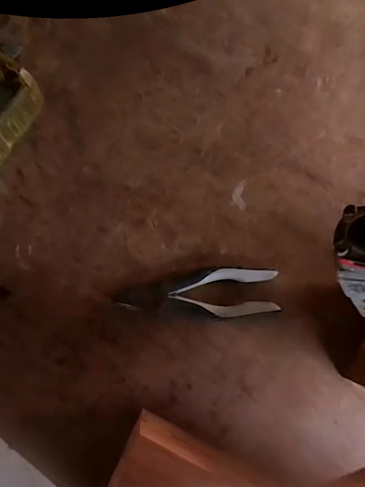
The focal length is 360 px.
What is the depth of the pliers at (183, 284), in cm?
43.9
